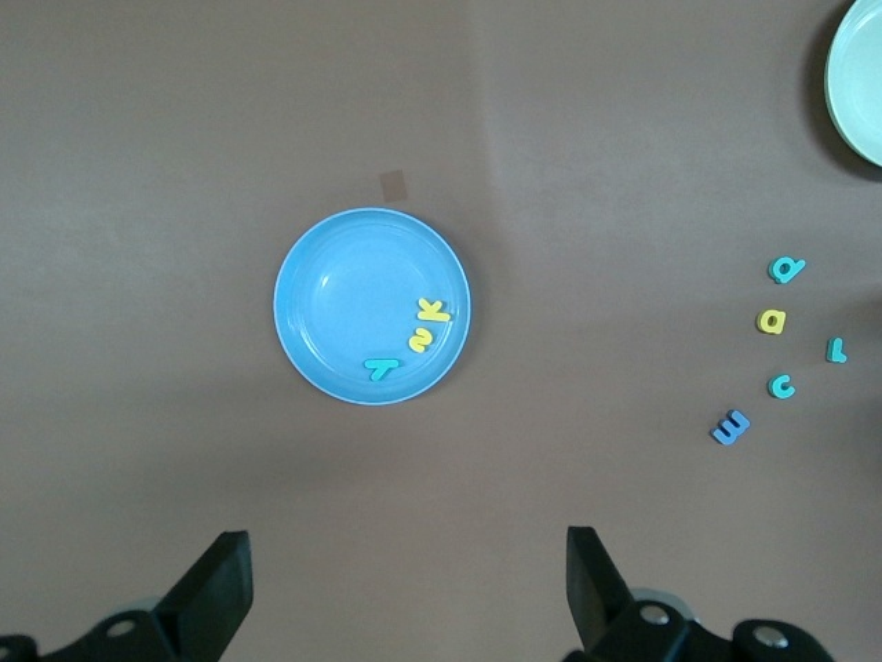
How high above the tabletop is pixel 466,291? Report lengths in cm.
2.6 cm.
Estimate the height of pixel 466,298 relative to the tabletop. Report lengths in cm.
2.2 cm.
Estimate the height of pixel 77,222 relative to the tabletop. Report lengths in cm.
0.0 cm.
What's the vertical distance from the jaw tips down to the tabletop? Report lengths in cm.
40.4 cm.
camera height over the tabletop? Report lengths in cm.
55.9 cm.
